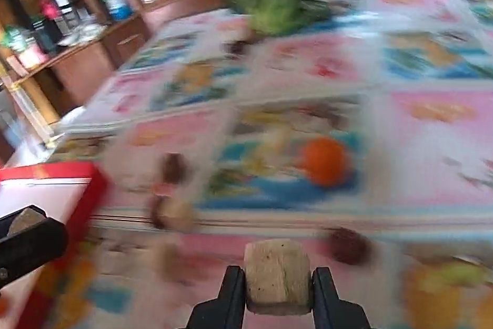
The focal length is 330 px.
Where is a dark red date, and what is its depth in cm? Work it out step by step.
Pixel: (348, 245)
Edge pixels: (341, 263), (352, 230)
Size in the image = √((352 - 341)² + (263 - 230)²) = 35 px
Physical size ≈ 1.9 cm
Depth = focal length · physical size / size in the image = 330 · 1.9 / 35 = 17.9 cm
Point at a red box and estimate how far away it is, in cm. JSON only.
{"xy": [40, 199], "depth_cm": 30.6}
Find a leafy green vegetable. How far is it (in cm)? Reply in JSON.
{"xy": [277, 1], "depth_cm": 38.6}
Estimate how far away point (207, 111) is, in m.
0.329
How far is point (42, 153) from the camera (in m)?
1.954
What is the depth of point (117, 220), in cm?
25.5
